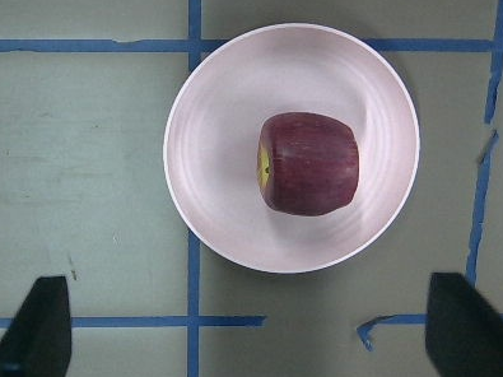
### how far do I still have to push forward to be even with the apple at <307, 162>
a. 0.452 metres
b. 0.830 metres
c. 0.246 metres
c

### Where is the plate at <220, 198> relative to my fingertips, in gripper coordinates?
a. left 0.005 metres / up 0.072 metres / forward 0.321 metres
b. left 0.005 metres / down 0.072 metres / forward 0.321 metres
b

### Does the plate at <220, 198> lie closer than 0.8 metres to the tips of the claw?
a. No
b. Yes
b

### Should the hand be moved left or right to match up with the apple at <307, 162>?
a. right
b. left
a

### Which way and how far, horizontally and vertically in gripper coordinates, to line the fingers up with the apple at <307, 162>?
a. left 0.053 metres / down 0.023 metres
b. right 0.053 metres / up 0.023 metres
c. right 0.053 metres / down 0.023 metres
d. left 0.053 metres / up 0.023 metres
c

